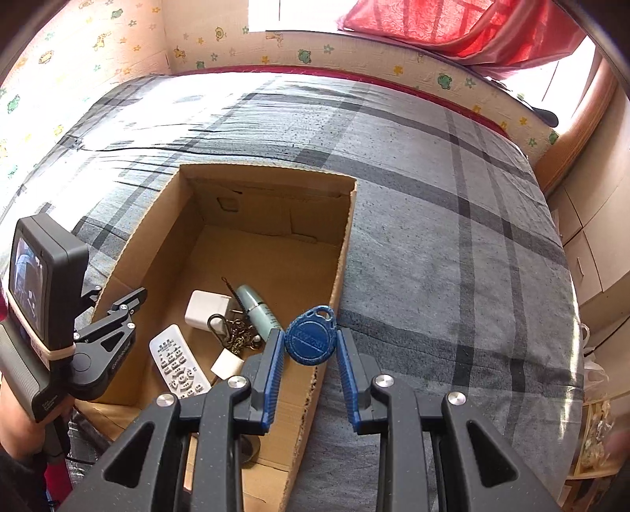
In the picture, would the white remote be moved right or left to get to the blue key fob? Right
To reach the blue key fob, which way would the white charger block @ (207, 309) need to slide across the image, right or left? Right
Is a finger opening of 1 cm too small for the blue key fob? (yes/no) Yes
Which way does the blue key fob need to move relative to the camera to reach the small white plug, farther or closer? Farther
